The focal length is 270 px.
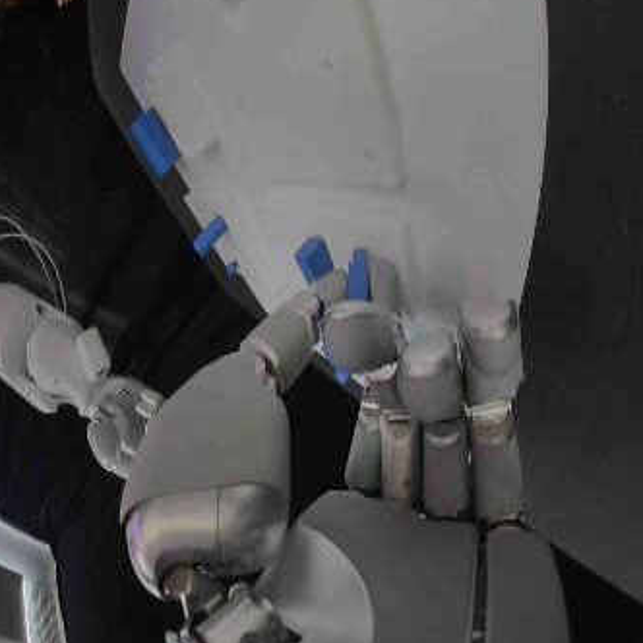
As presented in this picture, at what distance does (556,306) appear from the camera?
0.077 m

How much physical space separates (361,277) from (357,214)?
2.5 cm

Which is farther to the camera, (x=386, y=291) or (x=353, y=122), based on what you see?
(x=386, y=291)

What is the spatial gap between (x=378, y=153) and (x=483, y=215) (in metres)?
0.041

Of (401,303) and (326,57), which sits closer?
(326,57)

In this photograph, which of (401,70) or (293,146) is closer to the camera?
(401,70)

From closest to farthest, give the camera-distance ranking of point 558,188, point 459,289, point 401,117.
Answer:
1. point 558,188
2. point 401,117
3. point 459,289

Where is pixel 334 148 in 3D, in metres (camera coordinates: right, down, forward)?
(0.004, -0.057, 0.099)

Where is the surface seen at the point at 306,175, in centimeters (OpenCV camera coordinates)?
(-0.8, -5.9, 12.4)

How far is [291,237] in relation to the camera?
180 mm

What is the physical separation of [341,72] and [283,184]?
78mm

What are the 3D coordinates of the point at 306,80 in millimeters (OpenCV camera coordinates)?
(-7, -73, 84)

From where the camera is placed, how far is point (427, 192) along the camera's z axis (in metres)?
0.089

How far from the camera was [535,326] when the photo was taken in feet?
0.293

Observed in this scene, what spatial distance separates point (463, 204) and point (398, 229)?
0.105ft

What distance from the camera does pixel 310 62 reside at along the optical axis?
0.077m

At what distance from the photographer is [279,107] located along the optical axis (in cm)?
10.3

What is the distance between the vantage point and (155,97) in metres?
0.191

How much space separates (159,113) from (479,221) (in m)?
0.290

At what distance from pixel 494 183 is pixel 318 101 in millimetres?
67

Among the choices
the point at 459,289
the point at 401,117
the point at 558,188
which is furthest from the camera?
the point at 459,289

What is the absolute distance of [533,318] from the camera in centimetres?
8.8

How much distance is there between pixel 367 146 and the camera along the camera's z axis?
3.43 inches
